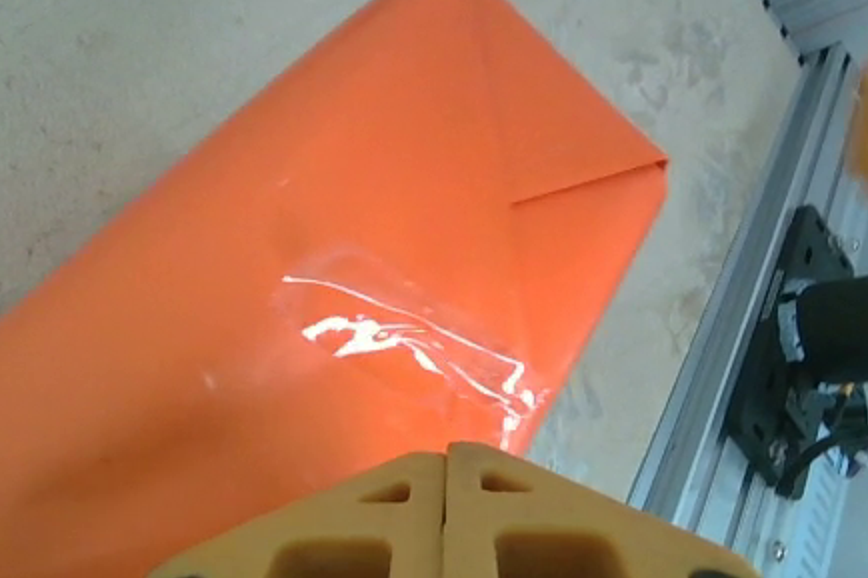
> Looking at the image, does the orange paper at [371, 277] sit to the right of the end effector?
No
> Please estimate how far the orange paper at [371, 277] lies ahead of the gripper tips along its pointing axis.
Approximately 30mm
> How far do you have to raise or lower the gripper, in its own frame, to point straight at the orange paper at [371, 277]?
Up 10mm
